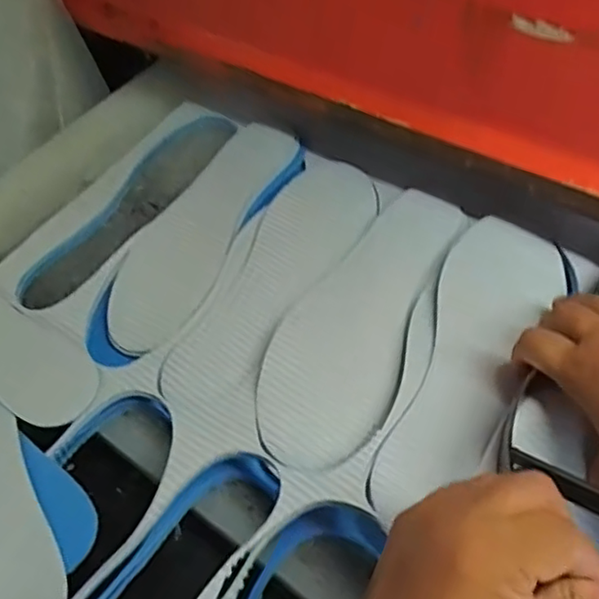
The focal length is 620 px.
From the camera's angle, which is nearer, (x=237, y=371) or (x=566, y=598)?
(x=566, y=598)

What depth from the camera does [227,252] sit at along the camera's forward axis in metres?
0.501

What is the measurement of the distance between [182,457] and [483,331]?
0.717ft

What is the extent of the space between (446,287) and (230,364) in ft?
0.547

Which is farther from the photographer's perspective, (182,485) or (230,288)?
(230,288)

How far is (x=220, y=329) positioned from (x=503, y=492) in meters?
0.256

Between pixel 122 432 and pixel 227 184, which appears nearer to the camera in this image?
pixel 122 432

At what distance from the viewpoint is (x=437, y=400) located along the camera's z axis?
0.401 metres

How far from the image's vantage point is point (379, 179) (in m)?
0.540

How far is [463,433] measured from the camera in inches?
15.38

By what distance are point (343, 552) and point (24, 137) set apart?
1.731 feet

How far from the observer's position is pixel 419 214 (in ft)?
1.656

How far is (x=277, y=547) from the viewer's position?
371mm

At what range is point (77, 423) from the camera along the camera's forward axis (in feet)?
1.407

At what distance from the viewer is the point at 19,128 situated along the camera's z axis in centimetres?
64.2

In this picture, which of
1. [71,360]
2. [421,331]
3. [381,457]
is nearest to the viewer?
[381,457]

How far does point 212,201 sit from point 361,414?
231 millimetres

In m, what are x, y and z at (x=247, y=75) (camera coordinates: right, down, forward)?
(-0.050, -0.216, 0.596)

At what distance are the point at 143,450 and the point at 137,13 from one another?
0.432 meters

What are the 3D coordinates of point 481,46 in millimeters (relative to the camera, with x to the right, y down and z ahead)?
(122, -168, 411)

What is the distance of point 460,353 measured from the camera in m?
0.418

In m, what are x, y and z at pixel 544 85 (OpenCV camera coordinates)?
(0.161, -0.141, 0.405)

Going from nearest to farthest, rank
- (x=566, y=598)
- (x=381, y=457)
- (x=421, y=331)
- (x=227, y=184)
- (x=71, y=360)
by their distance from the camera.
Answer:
1. (x=566, y=598)
2. (x=381, y=457)
3. (x=421, y=331)
4. (x=71, y=360)
5. (x=227, y=184)
